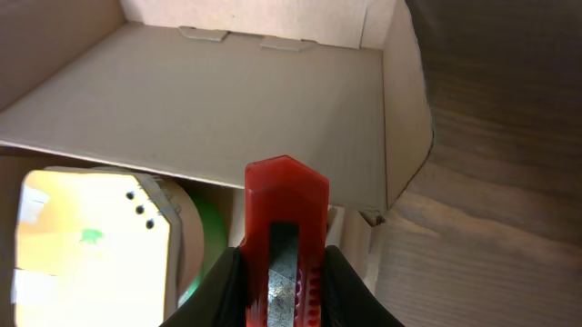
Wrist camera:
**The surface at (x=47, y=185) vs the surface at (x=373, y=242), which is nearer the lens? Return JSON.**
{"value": "surface at (x=47, y=185)"}

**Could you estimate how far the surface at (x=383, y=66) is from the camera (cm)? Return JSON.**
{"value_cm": 18.3}

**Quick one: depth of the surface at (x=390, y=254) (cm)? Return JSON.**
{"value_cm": 21.1}

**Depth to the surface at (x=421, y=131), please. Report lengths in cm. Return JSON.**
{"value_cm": 11.0}

